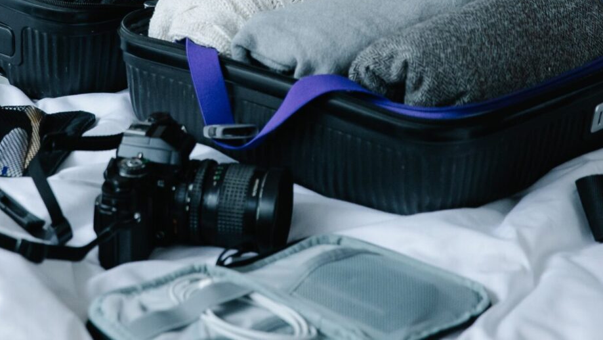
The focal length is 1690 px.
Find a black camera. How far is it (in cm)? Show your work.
Position in the image: (184, 198)
Endpoints: (103, 191), (292, 209)
Size in pixels = √((292 − 103)² + (209 − 191)²) = 190 px
Actual size ≈ 14.4 cm
Distance from the camera = focal length × actual size ÷ size in pixels = 1690 × 14.4 ÷ 190 = 128.1 cm
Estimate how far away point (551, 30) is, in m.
1.38
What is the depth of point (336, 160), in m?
1.35
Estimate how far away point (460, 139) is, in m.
1.29
